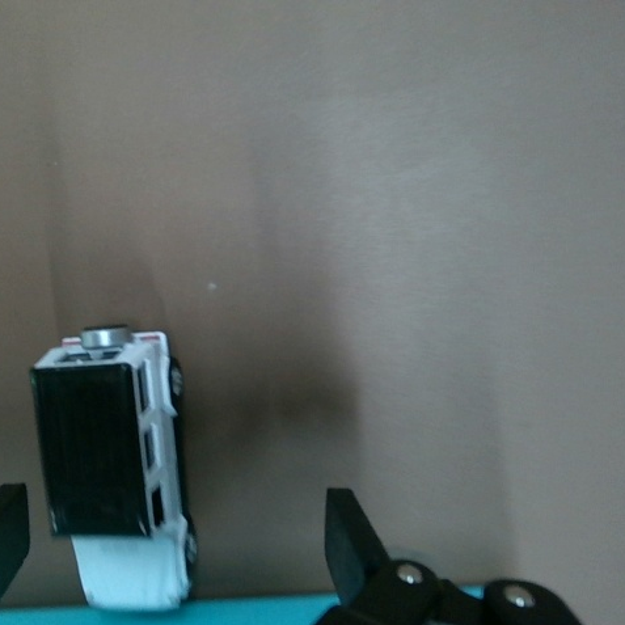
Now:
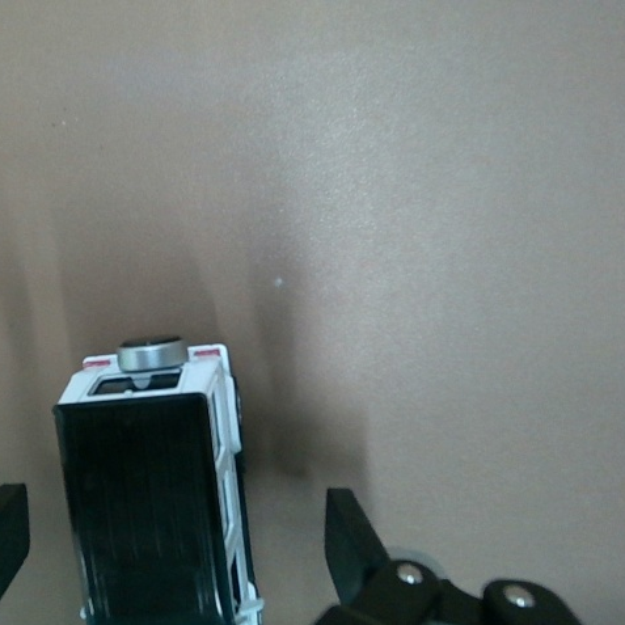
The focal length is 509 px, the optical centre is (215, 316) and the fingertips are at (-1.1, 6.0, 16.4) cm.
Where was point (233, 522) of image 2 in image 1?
[160, 461]
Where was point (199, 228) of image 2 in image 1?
[154, 245]
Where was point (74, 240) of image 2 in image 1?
[61, 252]
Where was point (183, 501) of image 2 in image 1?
[114, 441]
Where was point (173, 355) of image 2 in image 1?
[119, 338]
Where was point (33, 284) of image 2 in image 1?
[31, 284]
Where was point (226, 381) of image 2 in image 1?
[160, 359]
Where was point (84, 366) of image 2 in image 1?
[62, 344]
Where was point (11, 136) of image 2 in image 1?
[17, 173]
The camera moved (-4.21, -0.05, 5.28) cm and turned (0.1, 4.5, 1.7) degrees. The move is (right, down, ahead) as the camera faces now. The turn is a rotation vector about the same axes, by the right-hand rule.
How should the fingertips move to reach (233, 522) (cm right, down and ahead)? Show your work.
In image 1: (160, 461)
Lens distortion: small
With the camera's turn undone = (160, 461) rotated by (-0.1, -4.5, -1.7) degrees = (124, 466)
Disparity in x = 124 - 233 = -109 px
Pixels from centre = 124 - 215 = -91 px
Depth = (focal length * move right - pixels from centre * move ahead) / disparity = (509 * (-4.21) - (-91) * 5.28) / (-109) = (-2142.89 - (-480.48)) / (-109) = -1662.41 / (-109) = 15.3 cm
Right of the camera = (x - centre x) * depth / focal length = (233 - 215) * 15.3 / 509 = 0.5 cm
Down from the camera = (y - centre y) * depth / focal length = (522 - 316) * 15.3 / 509 = 6.2 cm
From the fingertips = (right, down, depth) - fingertips = (0.5, 6.2, 15.3) - (-1.1, 6.0, 16.4) = (1.6, 0.2, -1.1) cm
Would the fingertips close on that exact spot? yes
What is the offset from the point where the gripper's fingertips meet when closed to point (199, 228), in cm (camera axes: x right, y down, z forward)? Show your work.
In image 1: (154, 245)
Lens distortion: small
With the camera's turn undone = (154, 245) rotated by (-0.1, -4.5, -1.7) degrees = (111, 247)
Disparity in x = 111 - 199 = -88 px
Pixels from centre = 111 - 215 = -104 px
Depth = (focal length * move right - pixels from centre * move ahead) / disparity = (509 * (-4.21) - (-104) * 5.28) / (-88) = (-2142.89 - (-549.12)) / (-88) = -1593.77 / (-88) = 18.1 cm
Right of the camera = (x - centre x) * depth / focal length = (199 - 215) * 18.1 / 509 = -0.6 cm
Down from the camera = (y - centre y) * depth / focal length = (228 - 316) * 18.1 / 509 = -3.1 cm
From the fingertips = (right, down, depth) - fingertips = (-0.6, -3.1, 18.1) - (-1.1, 6.0, 16.4) = (0.5, -9.1, 1.7) cm
Would the fingertips close on that exact spot? no
